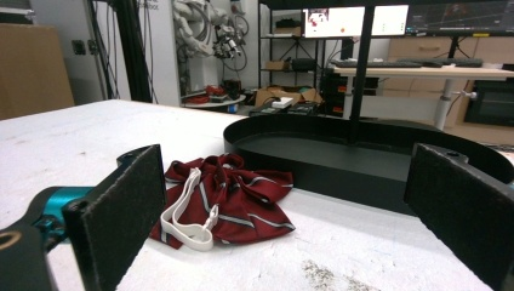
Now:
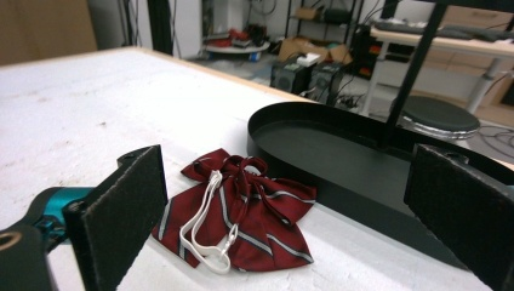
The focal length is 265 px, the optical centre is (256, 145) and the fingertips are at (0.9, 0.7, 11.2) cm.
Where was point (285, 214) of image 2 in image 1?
[264, 193]
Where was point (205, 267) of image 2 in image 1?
[188, 247]
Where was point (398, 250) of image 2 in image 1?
[376, 214]
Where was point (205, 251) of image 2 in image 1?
[187, 230]
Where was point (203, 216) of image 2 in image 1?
[184, 203]
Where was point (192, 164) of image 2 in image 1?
[171, 165]
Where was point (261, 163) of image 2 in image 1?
[238, 158]
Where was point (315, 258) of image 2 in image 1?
[297, 228]
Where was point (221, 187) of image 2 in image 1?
[200, 183]
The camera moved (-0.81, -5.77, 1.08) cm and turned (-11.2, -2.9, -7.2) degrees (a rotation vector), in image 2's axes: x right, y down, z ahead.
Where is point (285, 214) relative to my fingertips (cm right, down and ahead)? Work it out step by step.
Match in image 1: (264, 193)
Lens distortion: small
With the camera's turn undone = (264, 193) rotated by (11.2, 2.9, 7.2) degrees = (274, 142)
Shift in y = 142 - 214 = -72 px
Pixels from centre = 142 - 145 = -3 px
Depth = (focal length * move down - pixels from centre * move ahead) / shift = (265 * (-5.77) - (-3) * 1.08) / (-72) = (-1529.05 - (-3.24)) / (-72) = -1525.81 / (-72) = 21.2 cm
Right of the camera = (x - centre x) * depth / focal length = (285 - 256) * 21.2 / 265 = 2.3 cm
Down from the camera = (y - centre y) * depth / focal length = (214 - 145) * 21.2 / 265 = 5.5 cm
Offset = (right, down, depth) - fingertips = (2.3, 5.5, 21.2) - (0.9, 0.7, 11.2) = (1.4, 4.8, 10.0) cm
Between the fingers? no
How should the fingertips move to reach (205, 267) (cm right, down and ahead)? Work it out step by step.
Match in image 1: (188, 247)
Lens distortion: small
With the camera's turn undone = (188, 247) rotated by (11.2, 2.9, 7.2) degrees = (197, 183)
Shift in y = 183 - 267 = -84 px
Pixels from centre = 183 - 145 = 38 px
Depth = (focal length * move down - pixels from centre * move ahead) / shift = (265 * (-5.77) - 38 * 1.08) / (-84) = (-1529.05 - 41.04) / (-84) = -1570.09 / (-84) = 18.7 cm
Right of the camera = (x - centre x) * depth / focal length = (205 - 256) * 18.7 / 265 = -3.6 cm
Down from the camera = (y - centre y) * depth / focal length = (267 - 145) * 18.7 / 265 = 8.6 cm
Offset = (right, down, depth) - fingertips = (-3.6, 8.6, 18.7) - (0.9, 0.7, 11.2) = (-4.5, 7.9, 7.5) cm
Between the fingers? no
